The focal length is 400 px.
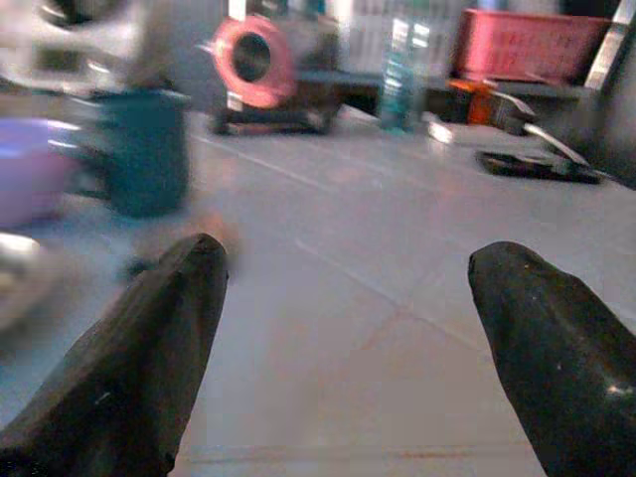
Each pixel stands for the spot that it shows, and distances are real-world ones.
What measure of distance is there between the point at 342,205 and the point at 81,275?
0.200 metres

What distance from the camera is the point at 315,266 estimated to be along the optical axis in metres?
0.249

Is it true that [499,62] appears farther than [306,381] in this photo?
Yes

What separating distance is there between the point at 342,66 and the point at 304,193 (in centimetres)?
44.1

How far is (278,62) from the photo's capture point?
25.96 inches

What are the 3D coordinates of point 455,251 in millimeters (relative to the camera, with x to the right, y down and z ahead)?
(97, 13, 278)

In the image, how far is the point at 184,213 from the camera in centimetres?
30.4

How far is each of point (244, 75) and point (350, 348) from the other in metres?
0.598

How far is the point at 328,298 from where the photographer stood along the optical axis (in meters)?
0.220

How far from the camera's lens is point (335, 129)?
0.596 meters

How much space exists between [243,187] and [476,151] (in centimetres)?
33.4

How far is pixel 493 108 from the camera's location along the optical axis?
0.669 metres

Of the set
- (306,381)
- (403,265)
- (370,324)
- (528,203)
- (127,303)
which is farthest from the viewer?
(528,203)

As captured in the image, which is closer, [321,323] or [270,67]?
[321,323]

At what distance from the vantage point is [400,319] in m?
0.207

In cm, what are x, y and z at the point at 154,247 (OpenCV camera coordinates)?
(-10.2, 0.9, 25.2)

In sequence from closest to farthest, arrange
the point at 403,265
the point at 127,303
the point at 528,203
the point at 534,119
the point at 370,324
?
the point at 127,303
the point at 370,324
the point at 403,265
the point at 528,203
the point at 534,119

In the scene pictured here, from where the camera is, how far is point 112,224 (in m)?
0.279

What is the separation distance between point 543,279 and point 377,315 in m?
0.140

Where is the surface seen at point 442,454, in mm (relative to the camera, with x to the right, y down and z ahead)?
(44, 76, 137)

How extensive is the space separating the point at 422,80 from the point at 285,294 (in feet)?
1.706

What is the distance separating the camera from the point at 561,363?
2.56 inches

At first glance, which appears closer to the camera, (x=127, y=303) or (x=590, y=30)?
(x=127, y=303)
